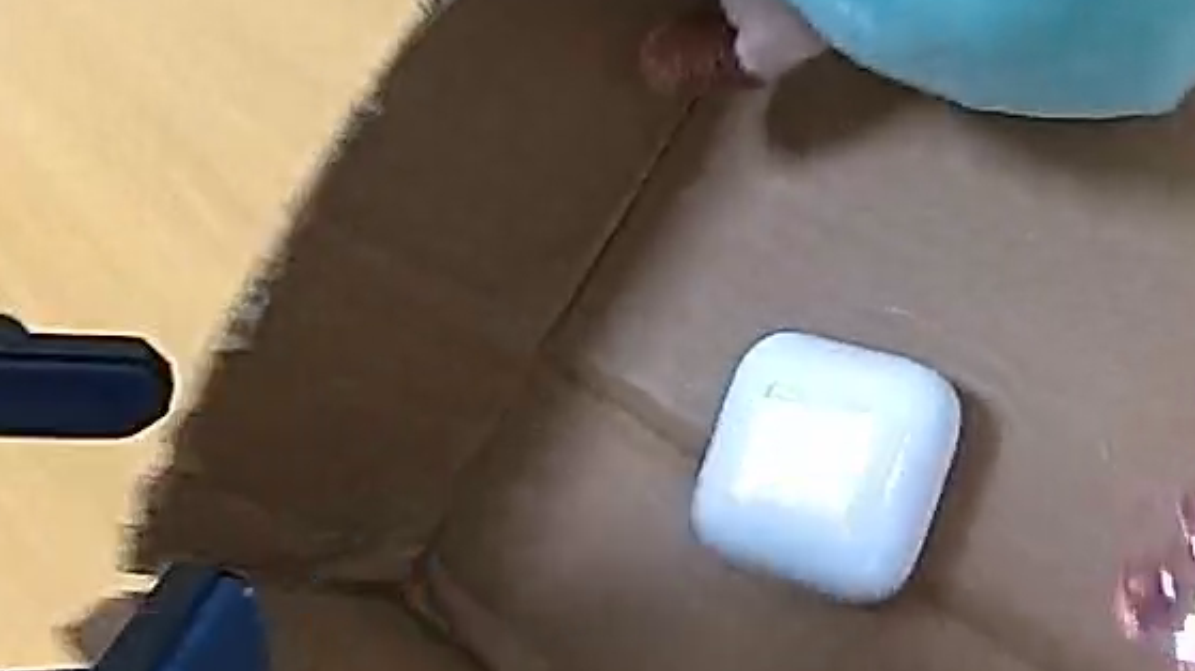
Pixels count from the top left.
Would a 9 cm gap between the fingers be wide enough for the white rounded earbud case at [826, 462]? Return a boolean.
True

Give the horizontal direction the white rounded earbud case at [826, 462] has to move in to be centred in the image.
left

